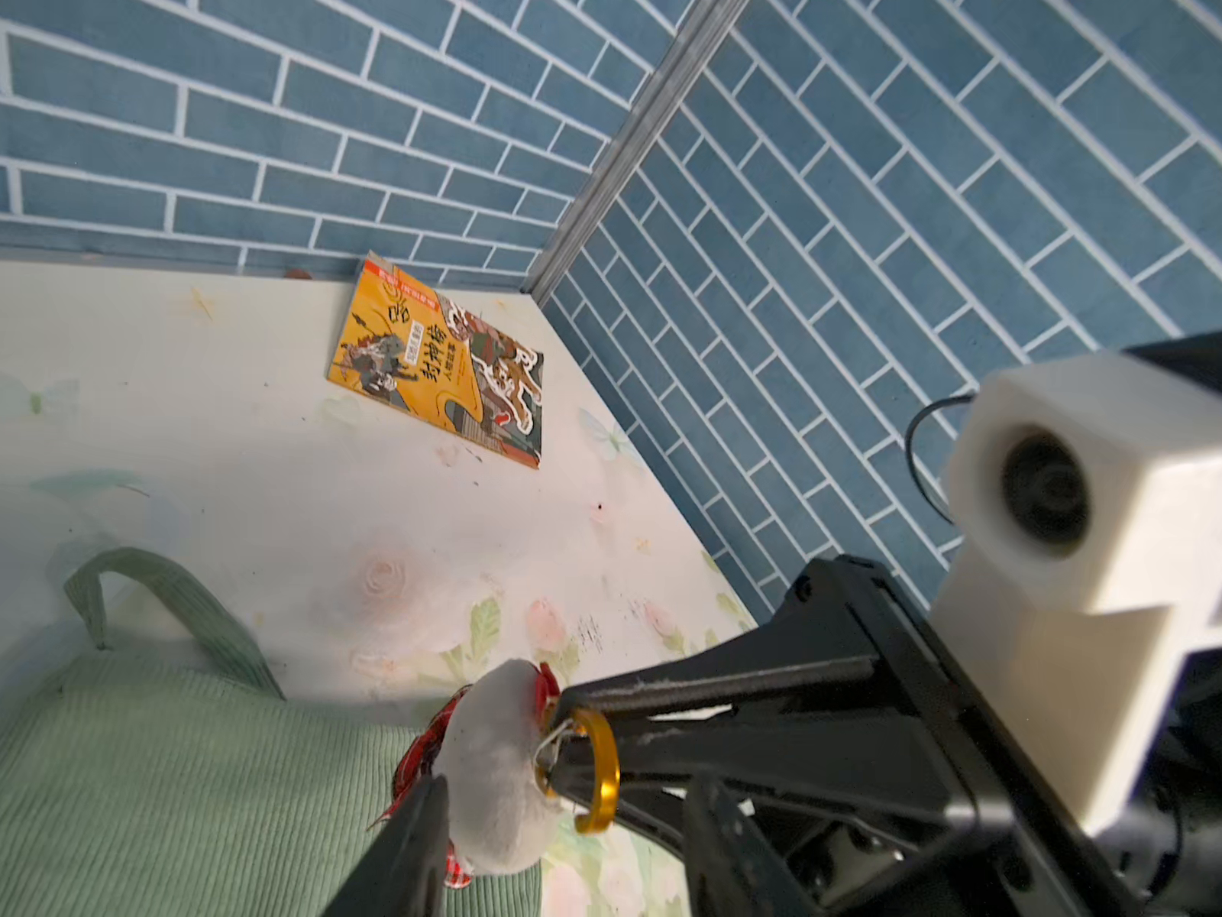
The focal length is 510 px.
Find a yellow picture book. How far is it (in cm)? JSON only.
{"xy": [421, 354], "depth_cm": 53.6}
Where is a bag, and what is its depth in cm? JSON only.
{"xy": [156, 791], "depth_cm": 26.3}
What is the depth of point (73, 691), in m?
0.250
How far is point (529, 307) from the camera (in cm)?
74.5
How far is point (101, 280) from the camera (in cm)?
38.5
